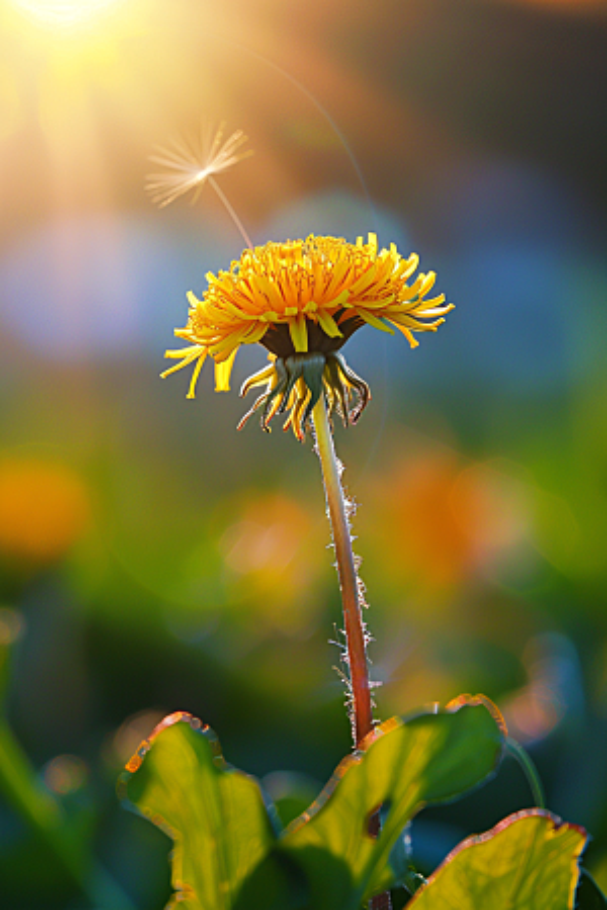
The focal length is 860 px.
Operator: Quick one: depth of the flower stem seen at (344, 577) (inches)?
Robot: Roughly 4.8 in.
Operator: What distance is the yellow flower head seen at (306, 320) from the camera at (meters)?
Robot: It's about 0.127 m away.
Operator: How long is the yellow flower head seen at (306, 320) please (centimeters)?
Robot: It comes to about 4.1 cm.
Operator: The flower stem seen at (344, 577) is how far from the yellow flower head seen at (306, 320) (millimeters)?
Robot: Close to 38 mm.
